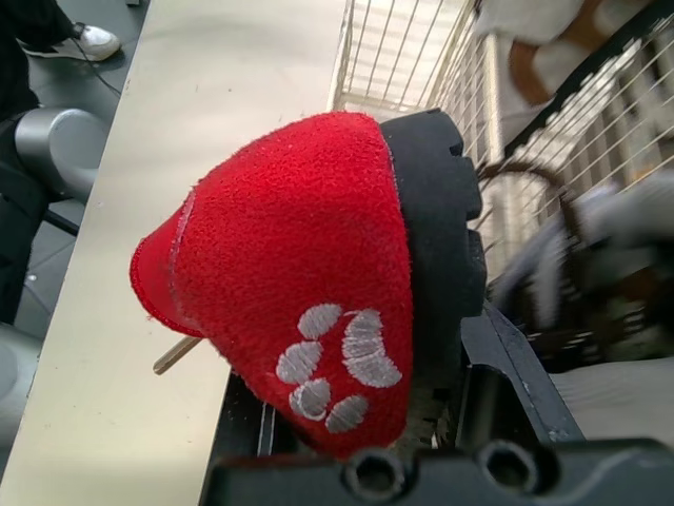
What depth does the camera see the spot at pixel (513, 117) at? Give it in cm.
19.6 centimetres

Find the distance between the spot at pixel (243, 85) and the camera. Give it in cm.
32.3 centimetres

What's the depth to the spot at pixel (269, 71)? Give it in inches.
13.0 inches

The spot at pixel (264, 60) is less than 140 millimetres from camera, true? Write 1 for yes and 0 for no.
0

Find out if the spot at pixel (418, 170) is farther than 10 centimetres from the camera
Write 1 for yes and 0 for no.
0

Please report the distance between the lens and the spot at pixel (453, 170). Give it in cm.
6.1 centimetres

